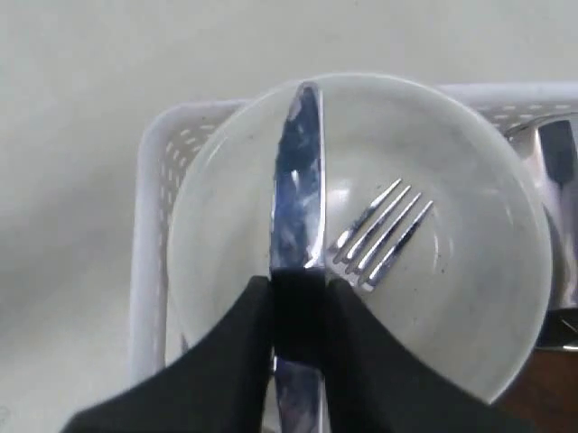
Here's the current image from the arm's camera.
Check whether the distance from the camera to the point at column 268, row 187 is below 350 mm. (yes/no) Yes
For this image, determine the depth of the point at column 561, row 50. 259 mm
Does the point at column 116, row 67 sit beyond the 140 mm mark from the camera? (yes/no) Yes
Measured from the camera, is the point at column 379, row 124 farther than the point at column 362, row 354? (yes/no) Yes
